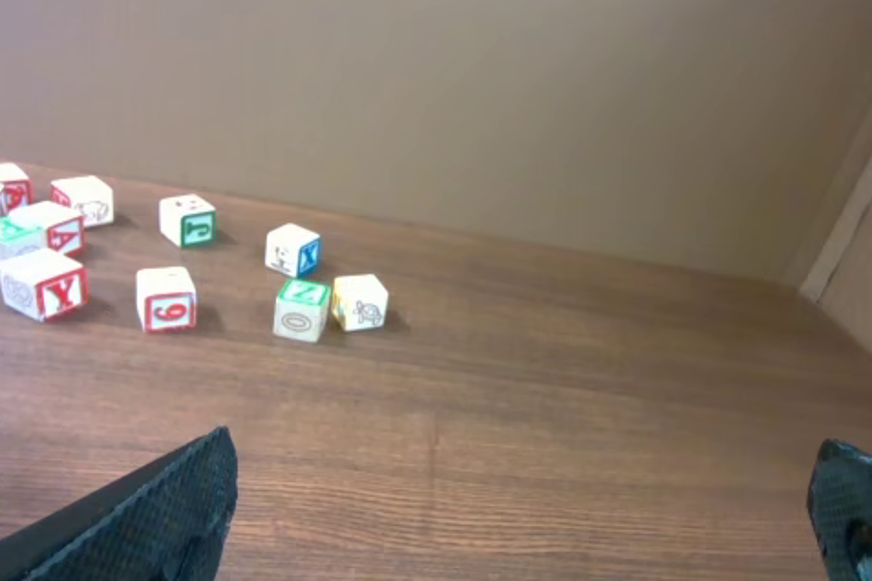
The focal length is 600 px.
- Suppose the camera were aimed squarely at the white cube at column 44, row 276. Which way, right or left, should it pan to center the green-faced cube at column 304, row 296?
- right
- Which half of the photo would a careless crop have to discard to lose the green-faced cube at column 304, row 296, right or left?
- left
